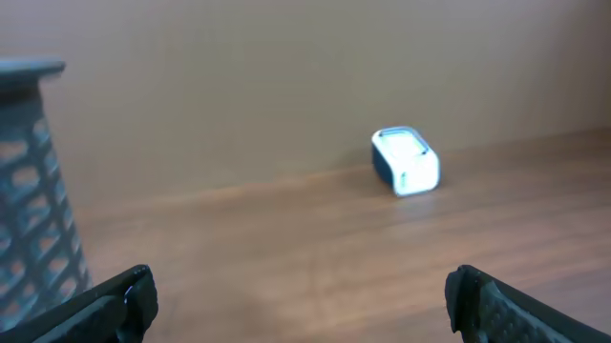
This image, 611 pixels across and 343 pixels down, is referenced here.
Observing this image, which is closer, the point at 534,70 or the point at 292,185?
the point at 292,185

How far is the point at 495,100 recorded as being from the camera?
2.298 ft

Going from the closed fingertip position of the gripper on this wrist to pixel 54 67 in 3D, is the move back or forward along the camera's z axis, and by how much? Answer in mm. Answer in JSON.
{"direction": "forward", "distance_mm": 102}

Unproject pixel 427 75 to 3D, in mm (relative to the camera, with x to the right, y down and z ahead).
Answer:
(251, -202, 643)

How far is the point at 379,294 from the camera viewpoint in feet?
1.177

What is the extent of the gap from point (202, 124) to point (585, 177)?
28.69 inches

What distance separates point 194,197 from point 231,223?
14.1 centimetres

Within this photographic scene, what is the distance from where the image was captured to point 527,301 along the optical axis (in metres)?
0.069

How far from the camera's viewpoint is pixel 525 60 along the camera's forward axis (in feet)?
2.216

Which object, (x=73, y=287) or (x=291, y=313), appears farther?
(x=291, y=313)

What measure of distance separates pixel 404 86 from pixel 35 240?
0.624 meters

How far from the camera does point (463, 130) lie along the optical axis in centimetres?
71.4

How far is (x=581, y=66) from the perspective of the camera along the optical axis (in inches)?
27.97

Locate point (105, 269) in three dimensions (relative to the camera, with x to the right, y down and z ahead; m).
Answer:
(-0.286, 0.137, 0.435)

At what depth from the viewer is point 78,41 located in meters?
0.493

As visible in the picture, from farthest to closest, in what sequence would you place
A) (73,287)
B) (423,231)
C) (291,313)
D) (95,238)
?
(95,238), (423,231), (291,313), (73,287)

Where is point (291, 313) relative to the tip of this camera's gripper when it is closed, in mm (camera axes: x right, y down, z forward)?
(-16, 124, 248)

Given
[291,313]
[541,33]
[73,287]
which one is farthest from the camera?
[541,33]

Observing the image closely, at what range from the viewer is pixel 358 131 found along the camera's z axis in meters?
0.662

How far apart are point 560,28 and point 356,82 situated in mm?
470

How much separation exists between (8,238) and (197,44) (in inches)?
17.29

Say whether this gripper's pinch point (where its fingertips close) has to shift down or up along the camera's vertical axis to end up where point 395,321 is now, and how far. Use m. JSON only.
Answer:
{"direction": "down", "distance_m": 0.124}

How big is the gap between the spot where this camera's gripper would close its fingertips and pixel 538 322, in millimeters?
58

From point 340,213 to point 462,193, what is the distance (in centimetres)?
22.7

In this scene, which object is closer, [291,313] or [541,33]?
[291,313]

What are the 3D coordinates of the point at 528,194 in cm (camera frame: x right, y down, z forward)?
(38.5, 3.9, 53.3)

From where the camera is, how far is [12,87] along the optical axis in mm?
178
